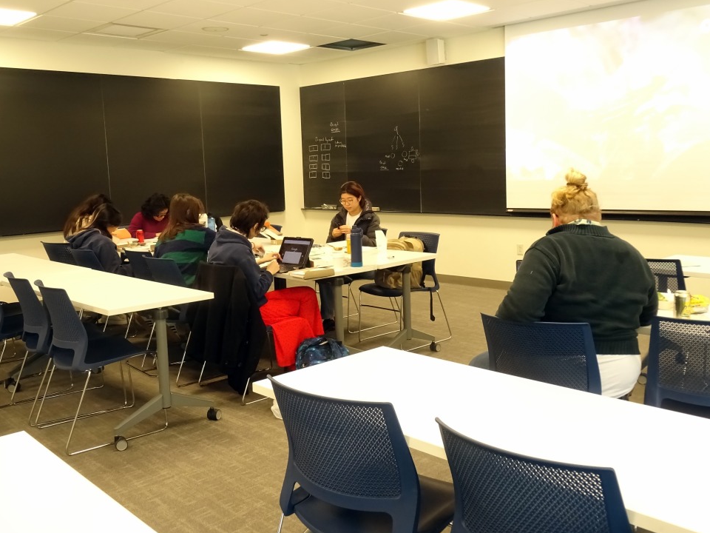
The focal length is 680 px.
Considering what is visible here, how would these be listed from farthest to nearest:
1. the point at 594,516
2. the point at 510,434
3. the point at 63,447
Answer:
the point at 63,447 → the point at 510,434 → the point at 594,516

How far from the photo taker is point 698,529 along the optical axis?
1.21 meters

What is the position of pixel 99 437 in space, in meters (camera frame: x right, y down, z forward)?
(-1.43, 0.96, 3.78)

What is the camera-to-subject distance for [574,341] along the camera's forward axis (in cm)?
244

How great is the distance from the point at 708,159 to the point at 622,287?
12.8ft

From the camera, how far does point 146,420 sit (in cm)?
404

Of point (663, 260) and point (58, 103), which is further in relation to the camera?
point (58, 103)

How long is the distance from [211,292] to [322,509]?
2424mm

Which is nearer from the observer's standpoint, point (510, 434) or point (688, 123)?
point (510, 434)

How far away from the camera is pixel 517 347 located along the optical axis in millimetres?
2539

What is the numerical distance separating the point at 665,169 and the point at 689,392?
404 centimetres

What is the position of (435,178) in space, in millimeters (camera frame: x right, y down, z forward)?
(955, -1034, 7984)

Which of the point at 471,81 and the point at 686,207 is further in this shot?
the point at 471,81

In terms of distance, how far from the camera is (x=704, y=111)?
5.74 m

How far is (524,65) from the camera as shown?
6.98 meters

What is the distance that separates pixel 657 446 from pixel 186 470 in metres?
2.41

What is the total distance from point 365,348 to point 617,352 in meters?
2.95

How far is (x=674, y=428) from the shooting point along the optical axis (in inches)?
66.3

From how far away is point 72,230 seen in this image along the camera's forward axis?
18.3 feet

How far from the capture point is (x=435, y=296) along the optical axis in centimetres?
750

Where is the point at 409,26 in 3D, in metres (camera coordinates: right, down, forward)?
(0.56, -2.47, 6.98)

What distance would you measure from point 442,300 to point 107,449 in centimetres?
430

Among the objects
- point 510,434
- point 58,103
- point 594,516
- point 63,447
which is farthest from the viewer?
point 58,103
